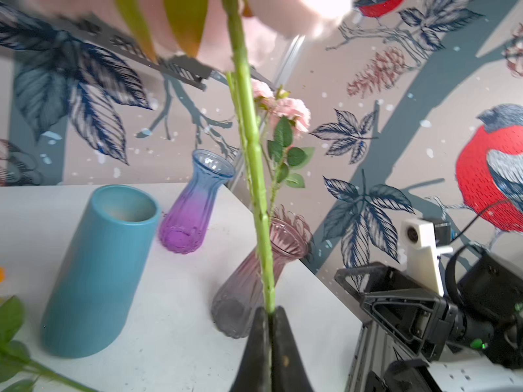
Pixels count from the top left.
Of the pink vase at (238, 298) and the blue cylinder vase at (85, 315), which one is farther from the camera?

the pink vase

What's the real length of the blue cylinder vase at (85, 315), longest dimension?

22 centimeters

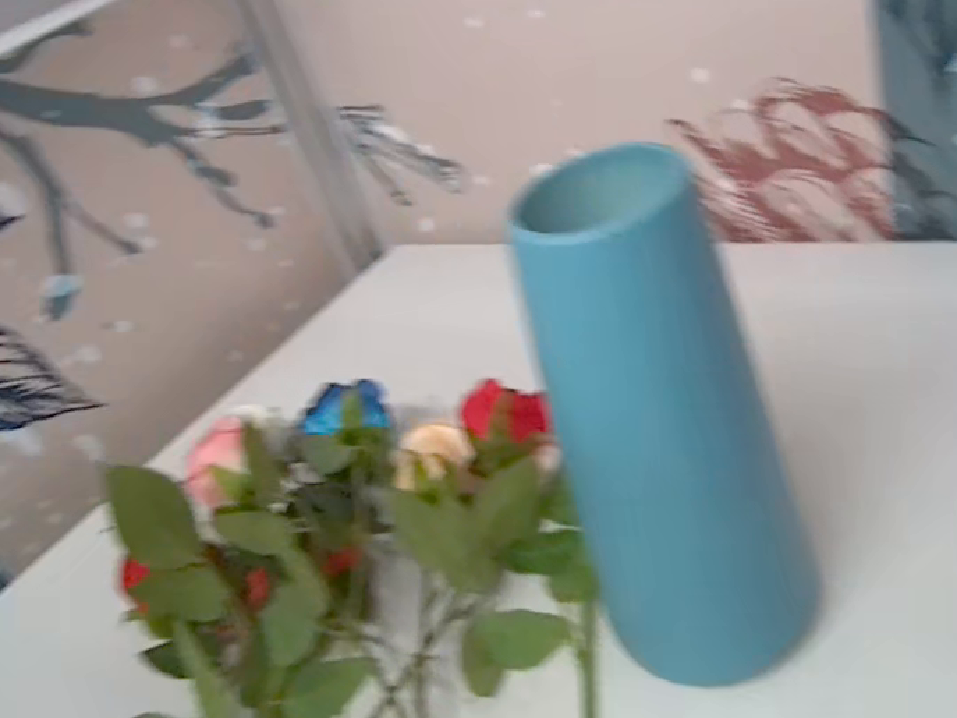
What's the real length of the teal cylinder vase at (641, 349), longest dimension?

22 centimeters

